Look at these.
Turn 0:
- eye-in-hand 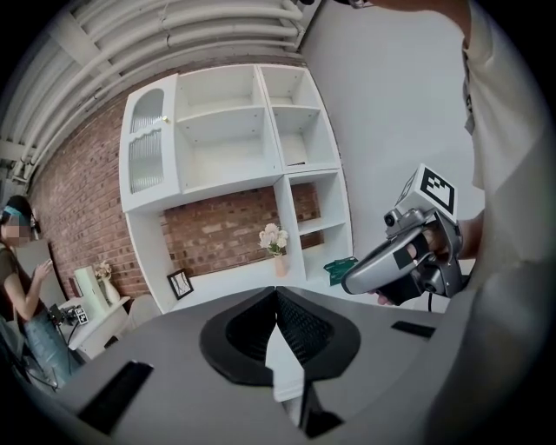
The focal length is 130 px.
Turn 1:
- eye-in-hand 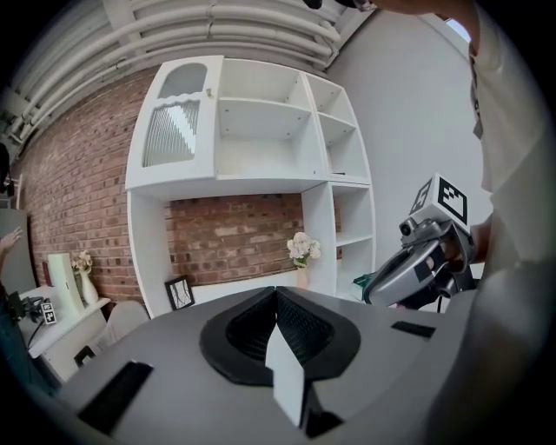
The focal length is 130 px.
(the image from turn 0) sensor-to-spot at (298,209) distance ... 85 cm
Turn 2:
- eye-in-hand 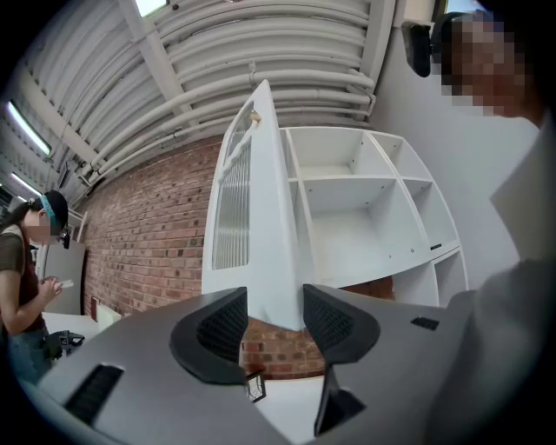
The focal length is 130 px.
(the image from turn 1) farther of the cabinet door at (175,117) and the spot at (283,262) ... the spot at (283,262)
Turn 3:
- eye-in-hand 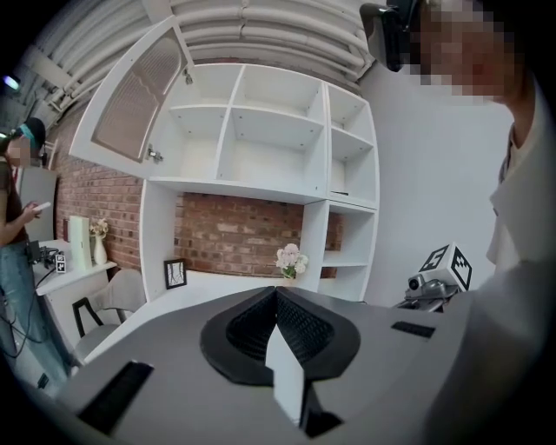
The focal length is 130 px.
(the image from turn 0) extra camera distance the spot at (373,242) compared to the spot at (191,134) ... 30 cm
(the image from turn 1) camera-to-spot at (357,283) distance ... 48 cm
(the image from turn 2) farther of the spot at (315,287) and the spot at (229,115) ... the spot at (229,115)
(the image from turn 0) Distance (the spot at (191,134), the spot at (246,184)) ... 39 cm
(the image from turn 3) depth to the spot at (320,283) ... 71 cm
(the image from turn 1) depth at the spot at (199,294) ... 53 cm
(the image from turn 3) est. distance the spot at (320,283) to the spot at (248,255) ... 46 cm
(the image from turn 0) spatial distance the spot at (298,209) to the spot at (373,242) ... 59 cm
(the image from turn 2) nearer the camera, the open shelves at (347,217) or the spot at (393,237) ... the spot at (393,237)
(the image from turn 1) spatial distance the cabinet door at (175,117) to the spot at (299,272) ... 82 cm
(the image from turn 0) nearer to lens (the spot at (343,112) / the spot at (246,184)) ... the spot at (246,184)
